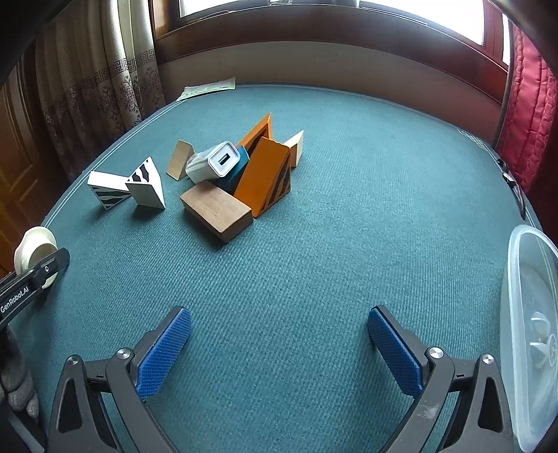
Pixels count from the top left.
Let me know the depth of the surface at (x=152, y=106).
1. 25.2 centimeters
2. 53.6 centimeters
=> 2
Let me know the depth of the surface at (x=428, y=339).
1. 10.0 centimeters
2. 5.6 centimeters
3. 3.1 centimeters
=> 1
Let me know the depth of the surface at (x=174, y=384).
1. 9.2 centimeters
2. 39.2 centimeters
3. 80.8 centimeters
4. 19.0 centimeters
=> 1
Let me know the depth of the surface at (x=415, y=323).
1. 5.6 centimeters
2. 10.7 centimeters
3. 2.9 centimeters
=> 2
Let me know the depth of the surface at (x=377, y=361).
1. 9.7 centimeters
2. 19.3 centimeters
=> 1
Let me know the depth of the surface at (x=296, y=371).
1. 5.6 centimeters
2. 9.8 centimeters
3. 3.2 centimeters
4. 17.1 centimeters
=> 2
